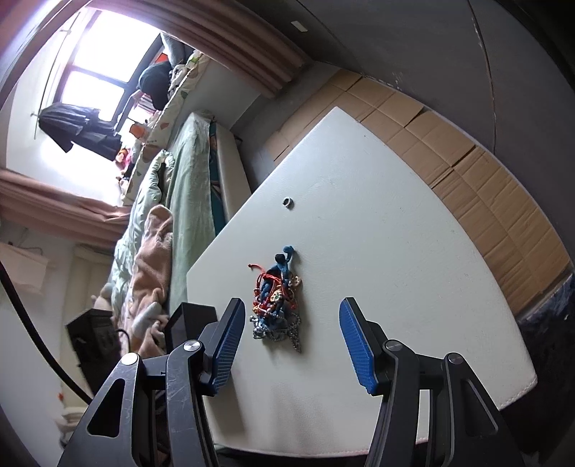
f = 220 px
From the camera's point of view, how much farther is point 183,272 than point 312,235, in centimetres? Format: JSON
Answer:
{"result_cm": 26.1}
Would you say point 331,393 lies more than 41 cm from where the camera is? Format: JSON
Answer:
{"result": false}
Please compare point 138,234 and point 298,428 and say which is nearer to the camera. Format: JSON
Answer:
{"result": "point 298,428"}
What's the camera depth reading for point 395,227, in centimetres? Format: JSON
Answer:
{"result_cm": 16.9}
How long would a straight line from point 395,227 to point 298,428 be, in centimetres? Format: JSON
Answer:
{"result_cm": 22.2}
